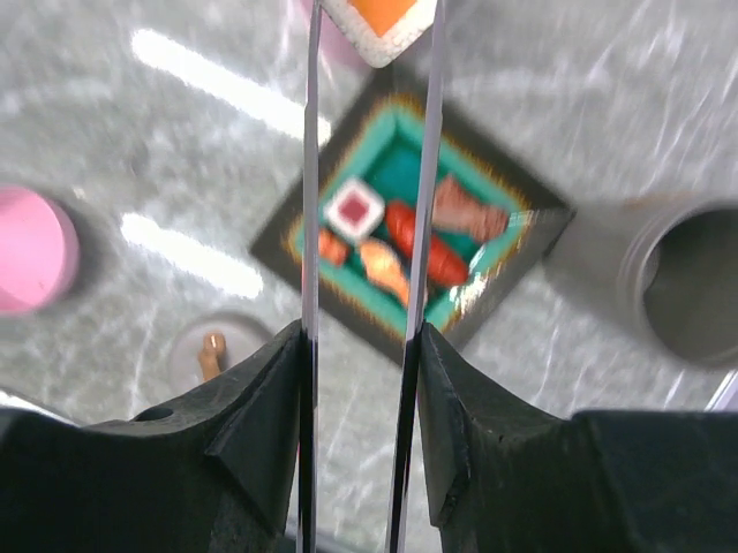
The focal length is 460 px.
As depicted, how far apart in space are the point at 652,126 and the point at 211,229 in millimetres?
408

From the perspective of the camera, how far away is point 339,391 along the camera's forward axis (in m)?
0.44

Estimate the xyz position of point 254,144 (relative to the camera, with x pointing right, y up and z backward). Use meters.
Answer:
(-0.111, 0.117, -0.407)

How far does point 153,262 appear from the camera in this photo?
16.78 inches

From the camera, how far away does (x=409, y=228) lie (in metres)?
0.38

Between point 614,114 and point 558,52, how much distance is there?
2.88 inches

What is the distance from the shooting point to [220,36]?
1.291ft

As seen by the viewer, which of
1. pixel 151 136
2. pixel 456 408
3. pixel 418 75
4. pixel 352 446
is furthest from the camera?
pixel 352 446

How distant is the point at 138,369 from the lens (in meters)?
0.44

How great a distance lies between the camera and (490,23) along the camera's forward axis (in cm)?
38.7

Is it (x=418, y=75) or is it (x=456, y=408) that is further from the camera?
(x=418, y=75)

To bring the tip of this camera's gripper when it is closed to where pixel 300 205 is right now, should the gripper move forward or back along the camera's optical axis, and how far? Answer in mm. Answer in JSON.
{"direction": "forward", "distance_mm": 246}

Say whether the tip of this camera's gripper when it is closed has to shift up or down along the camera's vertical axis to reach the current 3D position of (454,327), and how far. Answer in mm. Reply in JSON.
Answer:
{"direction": "down", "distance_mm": 30}

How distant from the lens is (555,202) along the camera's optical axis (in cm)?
38.4

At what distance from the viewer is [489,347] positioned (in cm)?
43.2

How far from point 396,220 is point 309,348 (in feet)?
0.84

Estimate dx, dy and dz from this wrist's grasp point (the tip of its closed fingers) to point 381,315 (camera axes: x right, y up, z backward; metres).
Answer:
(0.008, -0.019, -0.263)

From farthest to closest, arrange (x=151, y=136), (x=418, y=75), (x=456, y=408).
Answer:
(x=151, y=136)
(x=418, y=75)
(x=456, y=408)

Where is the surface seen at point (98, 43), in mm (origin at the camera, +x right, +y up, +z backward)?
(-247, 204, -397)

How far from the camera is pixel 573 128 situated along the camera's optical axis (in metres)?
0.40

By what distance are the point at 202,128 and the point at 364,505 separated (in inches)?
15.70

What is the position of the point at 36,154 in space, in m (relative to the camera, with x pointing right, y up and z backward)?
(-0.314, 0.110, -0.413)

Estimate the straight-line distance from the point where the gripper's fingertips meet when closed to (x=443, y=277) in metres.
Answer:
0.25

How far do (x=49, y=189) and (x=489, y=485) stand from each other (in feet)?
1.63

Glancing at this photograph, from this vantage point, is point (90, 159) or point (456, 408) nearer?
point (456, 408)

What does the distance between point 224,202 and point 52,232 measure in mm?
160

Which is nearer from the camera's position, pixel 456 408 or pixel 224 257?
pixel 456 408
